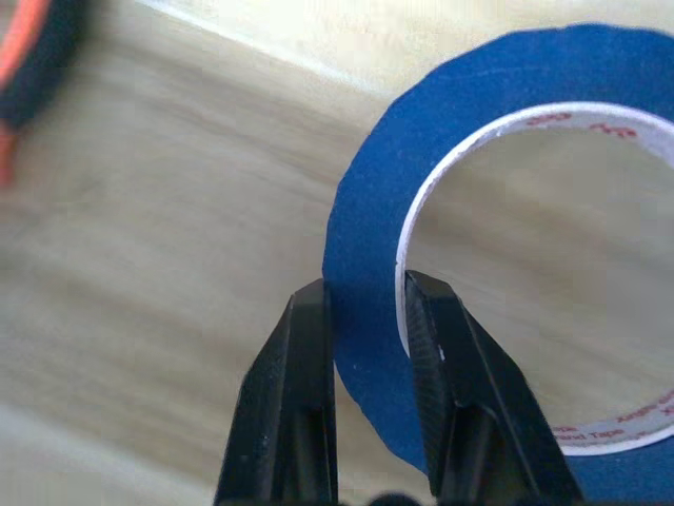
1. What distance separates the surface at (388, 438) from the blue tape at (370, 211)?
That's roughly 53 millimeters.
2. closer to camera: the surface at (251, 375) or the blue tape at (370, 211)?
The surface at (251, 375) is in front.
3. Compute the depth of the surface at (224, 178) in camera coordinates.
The depth is 130 millimeters.
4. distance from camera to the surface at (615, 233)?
It's about 128 millimeters away.
